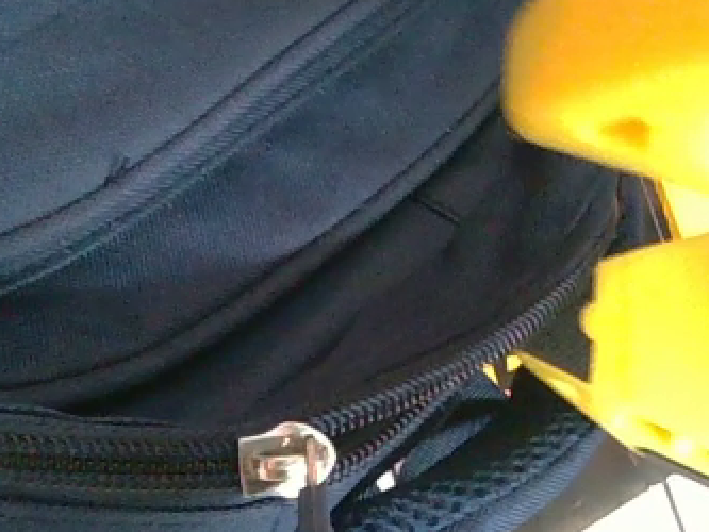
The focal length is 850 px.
1. In terms of distance from the camera, by what margin does pixel (518, 264) exceed pixel (143, 243)? Answer in mm. Use a full sentence.
Along the viewing axis, pixel (518, 264) lies beyond pixel (143, 243) by 30 millimetres.
2. Give the depth of pixel (301, 56) relative to the camera. Answer in mm. Use a full sentence.
In camera coordinates, pixel (301, 56) has a depth of 166 millimetres.
3. Pixel (135, 386) — depth? Answer in mm. Use a full sentence.
Along the camera's viewing axis, pixel (135, 386) is 140 millimetres out.
4. how far is pixel (143, 243) from pixel (177, 111) in real life
Answer in mm. Use a full sentence.
The segment joining pixel (177, 111) and pixel (143, 243) has a length of 24 millimetres.
5. When you look at this photo, can you tell me which of the two, pixel (209, 235) or pixel (156, 473), is positioned farther away from the camera that took it? Use a full sentence.
Of pixel (209, 235) and pixel (156, 473), the more distant from the viewpoint is pixel (209, 235).
6. Range to pixel (177, 111)? Answer in mm. Use a full sentence.
The estimated depth of pixel (177, 111) from the camera is 147 millimetres.
7. What distance is there between pixel (209, 235) and pixel (156, 473)? Answer in mm. Use a full sentence.
Pixel (209, 235) and pixel (156, 473) are 53 millimetres apart.
